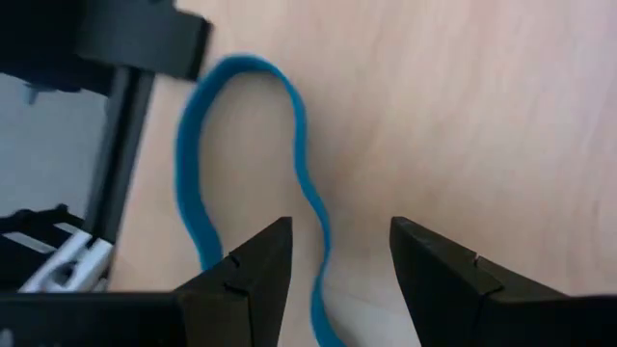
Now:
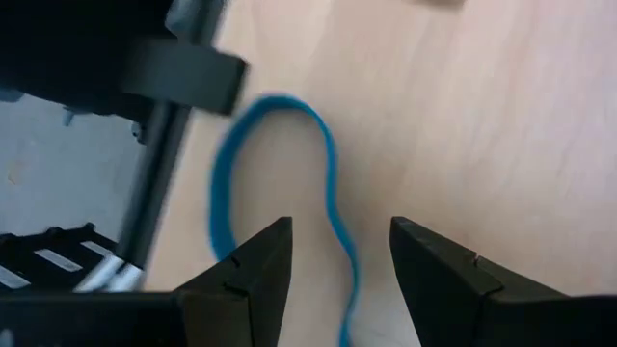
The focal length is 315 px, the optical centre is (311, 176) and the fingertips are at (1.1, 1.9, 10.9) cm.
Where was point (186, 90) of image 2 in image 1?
[148, 53]
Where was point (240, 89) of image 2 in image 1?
[205, 51]
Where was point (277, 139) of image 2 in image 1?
[245, 105]
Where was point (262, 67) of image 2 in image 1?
[227, 29]
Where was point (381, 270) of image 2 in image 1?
[350, 235]
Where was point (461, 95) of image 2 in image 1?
[429, 56]
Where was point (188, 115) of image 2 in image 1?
[152, 82]
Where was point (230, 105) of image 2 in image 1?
[196, 70]
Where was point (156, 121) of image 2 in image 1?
[118, 89]
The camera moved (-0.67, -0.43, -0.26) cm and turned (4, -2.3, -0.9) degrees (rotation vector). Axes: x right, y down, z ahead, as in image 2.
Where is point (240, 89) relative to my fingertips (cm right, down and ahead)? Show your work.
In image 1: (205, 51)
Lens distortion: small
With the camera's turn undone = (205, 51) rotated by (-4, 2.3, 0.9) degrees = (223, 76)
Shift in x = 223 - 240 = -17 px
Pixels from centre = 223 - 311 = -88 px
Depth = (focal length * move right - pixels from centre * move ahead) / shift = (315 * (-0.67) - (-88) * (-0.26)) / (-17) = (-211.05 - 22.88) / (-17) = -233.93 / (-17) = 13.8 cm
Right of the camera = (x - centre x) * depth / focal length = (240 - 311) * 13.8 / 315 = -3.1 cm
Down from the camera = (y - centre y) * depth / focal length = (89 - 176) * 13.8 / 315 = -3.8 cm
From the fingertips = (right, down, depth) - fingertips = (-3.1, -3.8, 13.8) - (1.1, 1.9, 10.9) = (-4.2, -5.7, 2.9) cm
Would closing now pinch that exact spot? no
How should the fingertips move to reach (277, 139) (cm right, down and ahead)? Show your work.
In image 1: (245, 105)
Lens distortion: small
With the camera's turn undone = (245, 105) rotated by (-4, 2.3, 0.9) degrees = (260, 127)
Shift in x = 260 - 277 = -17 px
Pixels from centre = 260 - 311 = -51 px
Depth = (focal length * move right - pixels from centre * move ahead) / shift = (315 * (-0.67) - (-51) * (-0.26)) / (-17) = (-211.05 - 13.26) / (-17) = -224.31 / (-17) = 13.2 cm
Right of the camera = (x - centre x) * depth / focal length = (277 - 311) * 13.2 / 315 = -1.4 cm
Down from the camera = (y - centre y) * depth / focal length = (139 - 176) * 13.2 / 315 = -1.6 cm
From the fingertips = (right, down, depth) - fingertips = (-1.4, -1.6, 13.2) - (1.1, 1.9, 10.9) = (-2.5, -3.5, 2.3) cm
Would closing now pinch that exact spot? no
